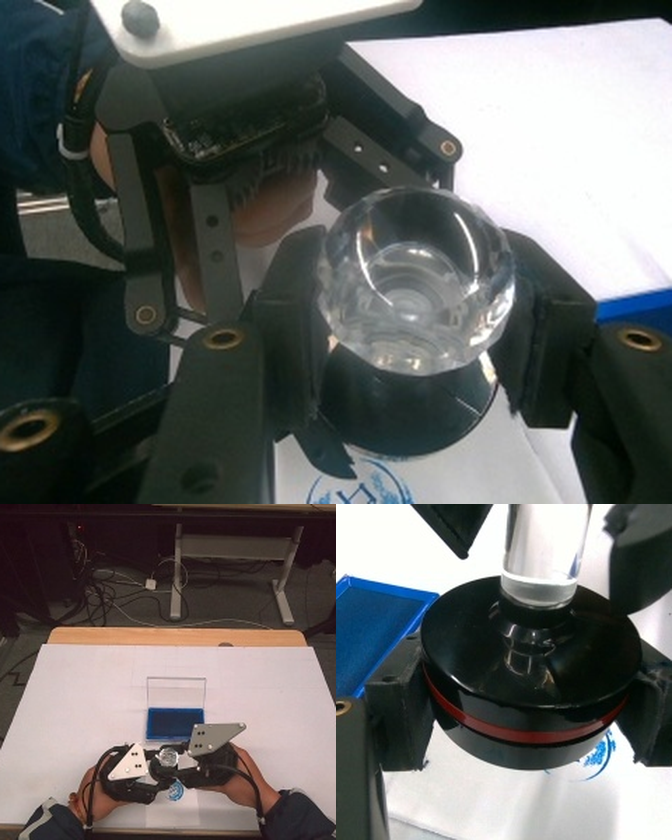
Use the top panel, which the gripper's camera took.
Estimate the distance from the camera to the surface at (399, 43).
Relative to the camera, the surface at (399, 43) sits at a depth of 43.4 centimetres.
The surface at (626, 231) and the surface at (614, 482): which one is nearer to the camera?
Measured from the camera, the closer of the surface at (626, 231) and the surface at (614, 482) is the surface at (614, 482).
What's farther from the viewpoint: the surface at (267, 290) or the surface at (229, 288)?
Of the surface at (267, 290) and the surface at (229, 288), the one with the larger depth is the surface at (229, 288).
Is the surface at (563, 112) less than 50 centimetres away from where the picture was taken? (Y/N)
Y
From the surface at (614, 482), how far is the surface at (267, 290)?
From the surface at (614, 482) to the surface at (267, 290) it is 5.9 centimetres.
Could you tell me how far apart the surface at (509, 296) and the surface at (229, 288) really are?
A straight line from the surface at (509, 296) to the surface at (229, 288) would be 9.3 centimetres long.
How far does the surface at (563, 112) sit from the surface at (626, 231)?
The direct distance between the surface at (626, 231) and the surface at (563, 112) works out to 13.1 centimetres.
What's the z-distance of the surface at (509, 296) from the camera?
The distance from the camera to the surface at (509, 296) is 7.7 centimetres.
